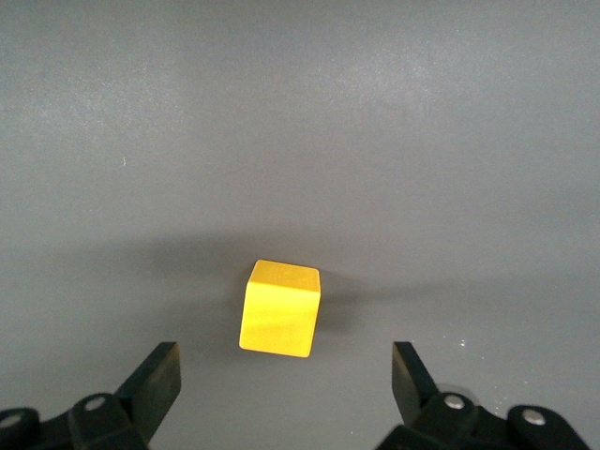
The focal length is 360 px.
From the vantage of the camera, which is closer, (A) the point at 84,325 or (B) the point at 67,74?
(B) the point at 67,74

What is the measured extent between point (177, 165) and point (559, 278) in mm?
318

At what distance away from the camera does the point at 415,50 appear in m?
0.259

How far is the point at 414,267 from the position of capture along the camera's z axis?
29.1 centimetres

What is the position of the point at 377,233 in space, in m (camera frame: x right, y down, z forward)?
(0.059, 0.006, 0.285)

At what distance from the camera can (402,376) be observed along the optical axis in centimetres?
13.1

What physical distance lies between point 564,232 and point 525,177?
5.7 centimetres

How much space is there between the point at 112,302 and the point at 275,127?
0.635 feet

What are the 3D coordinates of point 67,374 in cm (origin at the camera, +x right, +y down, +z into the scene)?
(-20.2, 12.8, 30.9)

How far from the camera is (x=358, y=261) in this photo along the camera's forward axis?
29.0cm

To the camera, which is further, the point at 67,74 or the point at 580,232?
the point at 580,232

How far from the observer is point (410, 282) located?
0.294m

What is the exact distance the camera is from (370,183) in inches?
10.93

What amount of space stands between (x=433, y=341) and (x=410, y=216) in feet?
0.363

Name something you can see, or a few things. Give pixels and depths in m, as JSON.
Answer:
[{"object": "block", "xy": [279, 322], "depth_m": 0.243}]

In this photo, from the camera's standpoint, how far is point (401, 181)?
277 millimetres

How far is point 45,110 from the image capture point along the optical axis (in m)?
0.266

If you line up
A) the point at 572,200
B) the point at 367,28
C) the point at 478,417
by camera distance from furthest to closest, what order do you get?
the point at 572,200
the point at 367,28
the point at 478,417
